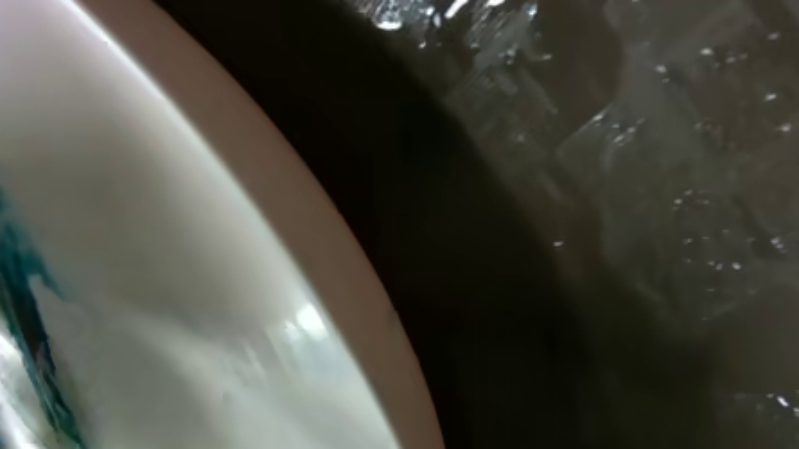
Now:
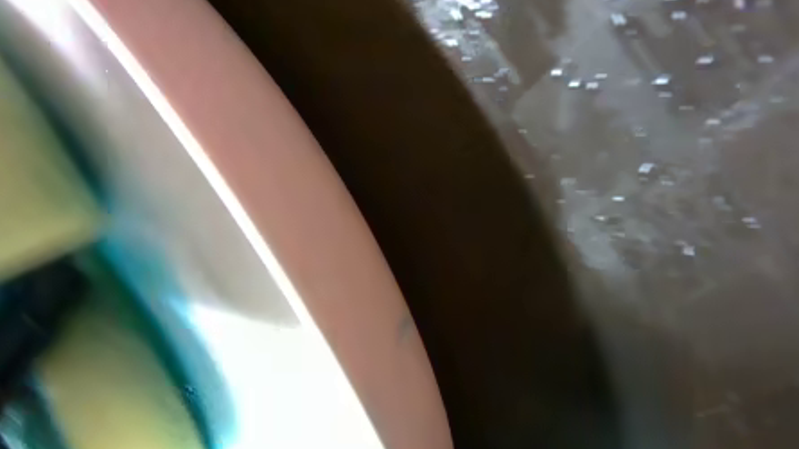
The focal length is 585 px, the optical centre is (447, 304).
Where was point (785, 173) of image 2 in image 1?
out of view
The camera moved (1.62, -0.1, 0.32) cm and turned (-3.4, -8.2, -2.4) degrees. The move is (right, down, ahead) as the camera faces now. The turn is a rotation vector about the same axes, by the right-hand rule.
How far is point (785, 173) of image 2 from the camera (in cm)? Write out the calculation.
Same point in image 1: out of view, so can't triangulate
Depth ≈ 4.8 cm
